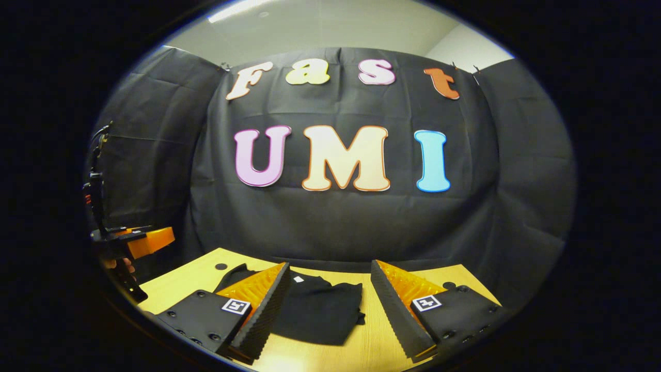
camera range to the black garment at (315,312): 12.6 inches
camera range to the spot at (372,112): 24.2 inches
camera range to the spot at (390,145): 24.2 inches
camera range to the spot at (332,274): 21.7 inches
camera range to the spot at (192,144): 26.0 inches
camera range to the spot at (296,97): 25.1 inches
